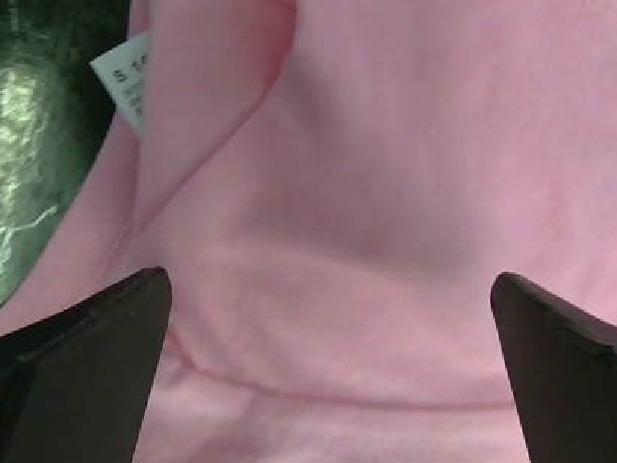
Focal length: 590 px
Rotate the picture 90 degrees anticlockwise: which edge, bottom or top, is the pink cloth seen at (x=448, y=65) now closer to?
1) top
2) bottom
Answer: 1) top
Would a leftward sideways sweep of the gripper, in the camera's view, be the direction that could clip the small white label seen at (x=118, y=68)?
1) no
2) yes
Answer: 2) yes
